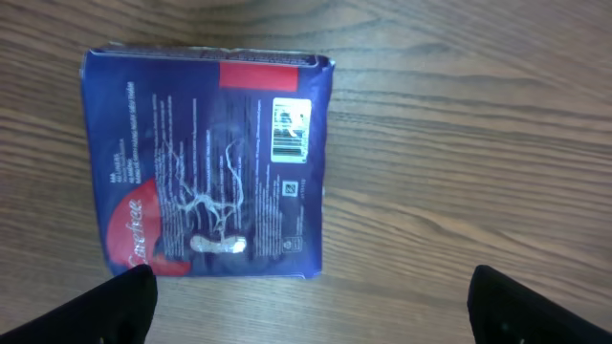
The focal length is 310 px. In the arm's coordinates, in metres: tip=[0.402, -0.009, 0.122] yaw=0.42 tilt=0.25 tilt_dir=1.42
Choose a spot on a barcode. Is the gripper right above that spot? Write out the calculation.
Barcode: at (292, 109)
Spot straight below the gripper: (286, 201)
Gap right in the image ≈ 0.003 m
Gap up in the image ≈ 0.048 m
Image right, in the arm's axes = (cos(yaw), sin(yaw)) = (cos(0.42), sin(0.42)) = (0.913, 0.408)
Image up, in the arm's axes = (-sin(yaw), cos(yaw)) = (-0.408, 0.913)
Move = gap right × image right + gap up × image up = 0.003 × (0.913, 0.408) + 0.048 × (-0.408, 0.913) = (-0.017, 0.045) m
Target = tip + move = (0.402, -0.009) + (-0.017, 0.045) = (0.385, 0.036) m
Distance to move = √((-0.017)² + 0.045²) = 0.048 m
Lined up (within 0.02 m)? 0.048 ≥ 0.02, so no
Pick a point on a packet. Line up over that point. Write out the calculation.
Packet: at (207, 115)
Spot straight below the gripper: (286, 201)
Gap right in the image ≈ -0.038 m
Gap up in the image ≈ 0.045 m
Image right, in the arm's axes = (cos(yaw), sin(yaw)) = (cos(0.42), sin(0.42)) = (0.913, 0.408)
Image up, in the arm's axes = (-sin(yaw), cos(yaw)) = (-0.408, 0.913)
Move = gap right × image right + gap up × image up = -0.038 × (0.913, 0.408) + 0.045 × (-0.408, 0.913) = (-0.053, 0.026) m
Target = tip + move = (0.402, -0.009) + (-0.053, 0.026) = (0.349, 0.017) m
Distance to move = √((-0.053)² + 0.026²) = 0.059 m
Lined up already (within 0.02 m)? 0.059 ≥ 0.02, so no
